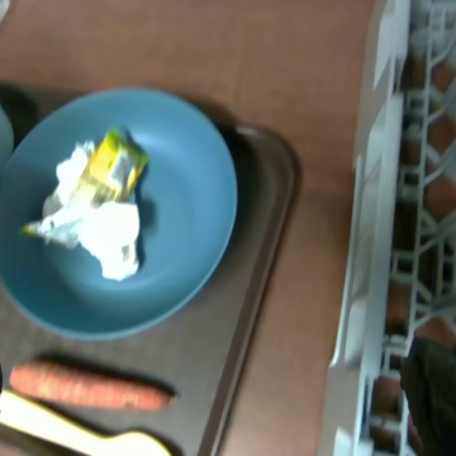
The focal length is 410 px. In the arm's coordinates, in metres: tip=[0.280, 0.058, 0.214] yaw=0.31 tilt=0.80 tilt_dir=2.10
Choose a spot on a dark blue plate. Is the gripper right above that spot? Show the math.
Dark blue plate: at (86, 305)
Going straight down, the gripper lands at: (260, 375)
Offset right in the image ≈ -0.135 m
Offset up in the image ≈ 0.051 m
Image right, in the arm's axes = (cos(yaw), sin(yaw)) = (cos(0.31), sin(0.31)) = (0.952, 0.305)
Image up, in the arm's axes = (-sin(yaw), cos(yaw)) = (-0.305, 0.952)
Move = offset right × image right + offset up × image up = -0.135 × (0.952, 0.305) + 0.051 × (-0.305, 0.952) = (-0.144, 0.007) m
Target = tip + move = (0.280, 0.058) + (-0.144, 0.007) = (0.136, 0.065) m
Distance to move = √((-0.144)² + 0.007²) = 0.144 m
Lined up (within 0.02 m)? 0.144 ≥ 0.02, so no
